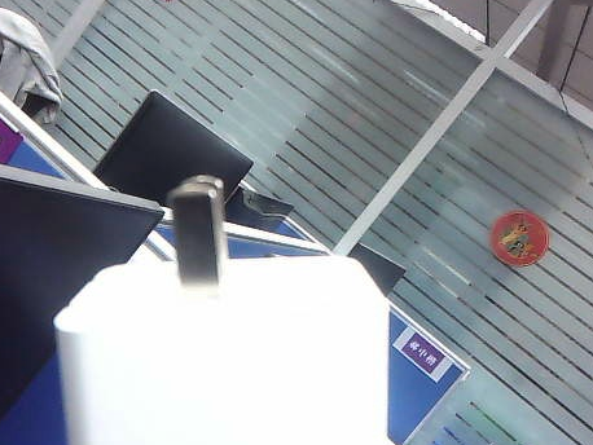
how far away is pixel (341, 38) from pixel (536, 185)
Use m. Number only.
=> 0.8
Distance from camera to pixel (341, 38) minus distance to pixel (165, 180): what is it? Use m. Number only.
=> 0.6
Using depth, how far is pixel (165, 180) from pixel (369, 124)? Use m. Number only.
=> 0.8
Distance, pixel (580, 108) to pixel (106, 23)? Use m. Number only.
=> 1.6
